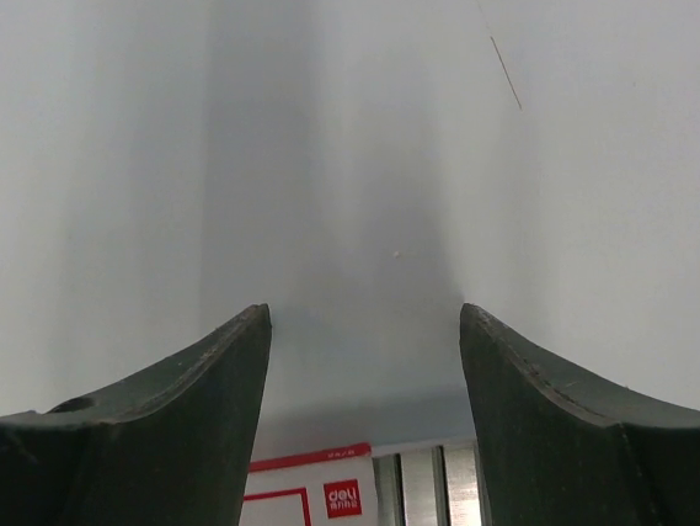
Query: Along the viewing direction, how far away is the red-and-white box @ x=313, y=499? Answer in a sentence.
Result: I'd say 0.141 m.
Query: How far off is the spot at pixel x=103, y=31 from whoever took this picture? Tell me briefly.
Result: 0.160 m from the camera.
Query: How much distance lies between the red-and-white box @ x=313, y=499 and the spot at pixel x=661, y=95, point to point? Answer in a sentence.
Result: They're about 0.166 m apart.
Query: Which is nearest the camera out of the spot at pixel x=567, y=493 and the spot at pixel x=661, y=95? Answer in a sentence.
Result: The spot at pixel x=567, y=493 is the nearer one.
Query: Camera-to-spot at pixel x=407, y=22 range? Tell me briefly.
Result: Around 0.155 m.
